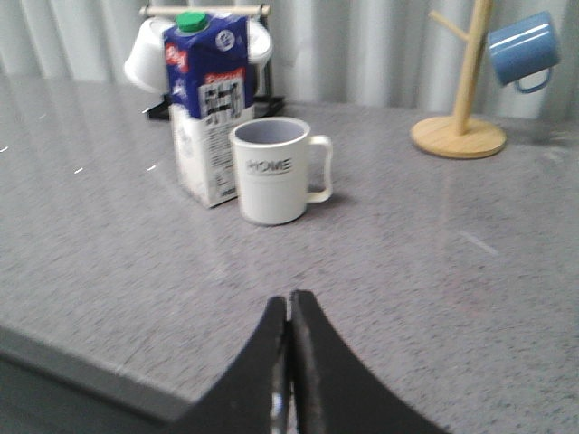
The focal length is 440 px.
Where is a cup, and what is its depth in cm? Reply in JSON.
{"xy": [286, 196], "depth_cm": 45.2}
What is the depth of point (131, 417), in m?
0.343
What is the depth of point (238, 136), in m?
0.464
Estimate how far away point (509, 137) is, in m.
0.623
